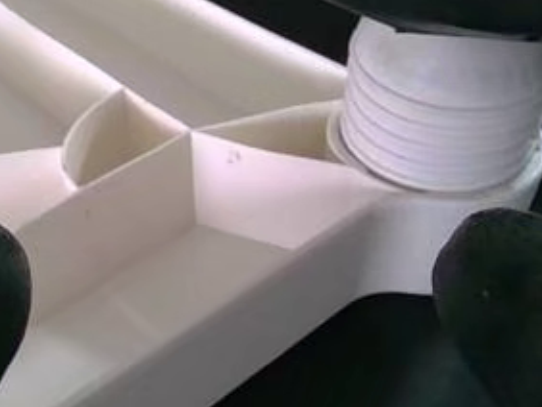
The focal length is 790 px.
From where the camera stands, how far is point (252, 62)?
24.4cm

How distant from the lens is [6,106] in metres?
0.26

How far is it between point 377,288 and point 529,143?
55 millimetres

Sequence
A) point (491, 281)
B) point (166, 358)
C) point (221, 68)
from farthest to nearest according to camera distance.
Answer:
point (221, 68) → point (166, 358) → point (491, 281)

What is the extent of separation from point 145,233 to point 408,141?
0.234 feet

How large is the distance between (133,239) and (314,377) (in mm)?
60

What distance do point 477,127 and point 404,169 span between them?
1.9 centimetres

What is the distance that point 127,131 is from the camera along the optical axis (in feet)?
0.74

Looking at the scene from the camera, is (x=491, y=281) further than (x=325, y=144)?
No

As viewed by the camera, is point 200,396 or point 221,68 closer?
point 200,396

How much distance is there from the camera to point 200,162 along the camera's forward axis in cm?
20.7

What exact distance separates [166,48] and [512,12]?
159 mm

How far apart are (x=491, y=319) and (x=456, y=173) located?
98mm

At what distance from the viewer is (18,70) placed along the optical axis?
26.4 cm

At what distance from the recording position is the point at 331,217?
20.1cm

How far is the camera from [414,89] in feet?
0.58

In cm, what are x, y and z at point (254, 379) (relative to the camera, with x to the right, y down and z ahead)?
(-0.5, 4.7, 21.0)

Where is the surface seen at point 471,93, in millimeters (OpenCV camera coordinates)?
(42, -24, 174)

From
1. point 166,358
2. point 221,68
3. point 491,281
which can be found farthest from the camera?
point 221,68

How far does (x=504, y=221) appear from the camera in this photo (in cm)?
9.6

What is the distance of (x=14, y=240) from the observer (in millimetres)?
94

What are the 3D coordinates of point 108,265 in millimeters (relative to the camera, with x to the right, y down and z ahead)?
(-43, 16, 203)
